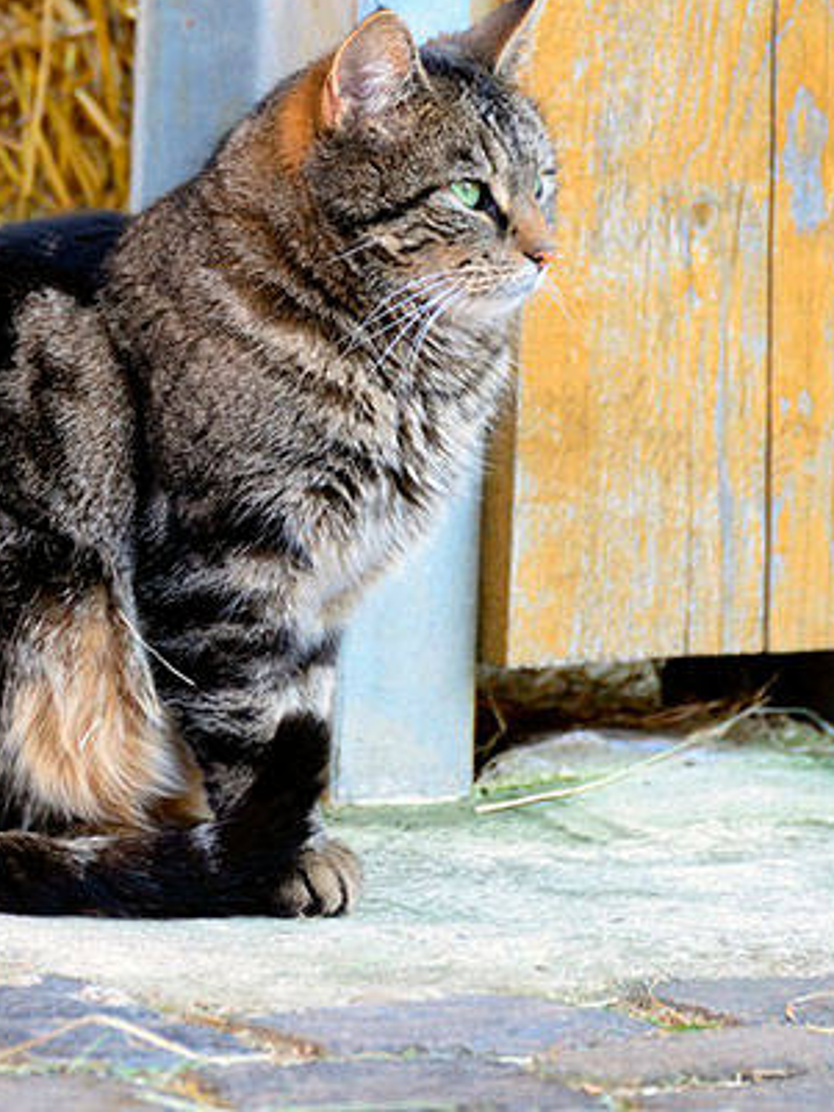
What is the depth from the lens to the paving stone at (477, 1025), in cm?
481.6
